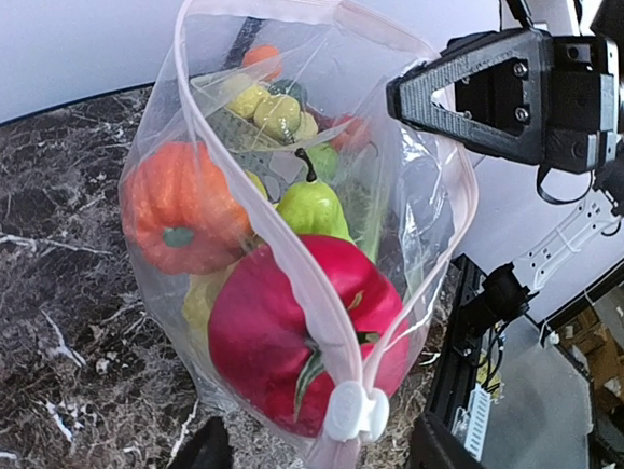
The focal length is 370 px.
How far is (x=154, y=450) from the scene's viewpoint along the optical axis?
26.8 centimetres

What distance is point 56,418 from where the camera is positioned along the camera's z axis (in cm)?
23.8

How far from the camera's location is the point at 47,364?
0.861ft

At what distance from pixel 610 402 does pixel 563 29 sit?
358.1cm

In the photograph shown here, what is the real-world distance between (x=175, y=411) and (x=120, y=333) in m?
0.094

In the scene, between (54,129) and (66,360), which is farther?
(54,129)

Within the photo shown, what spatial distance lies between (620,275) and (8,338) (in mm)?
1042

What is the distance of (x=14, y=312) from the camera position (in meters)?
0.271

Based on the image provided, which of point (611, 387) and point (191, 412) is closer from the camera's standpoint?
point (191, 412)

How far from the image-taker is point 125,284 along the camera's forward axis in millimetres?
361

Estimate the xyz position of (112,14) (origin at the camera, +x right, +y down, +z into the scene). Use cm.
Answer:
(-31.8, -35.1, 45.8)

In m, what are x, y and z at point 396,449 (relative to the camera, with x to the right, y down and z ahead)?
(0.102, 0.259, 0.388)

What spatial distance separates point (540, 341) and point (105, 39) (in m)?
1.092

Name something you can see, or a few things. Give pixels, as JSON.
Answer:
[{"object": "red tomato", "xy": [290, 339]}]

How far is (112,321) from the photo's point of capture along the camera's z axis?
327 millimetres

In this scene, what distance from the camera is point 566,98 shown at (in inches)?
5.54

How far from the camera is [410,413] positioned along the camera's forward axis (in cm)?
43.6

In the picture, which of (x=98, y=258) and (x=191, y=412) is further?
(x=98, y=258)
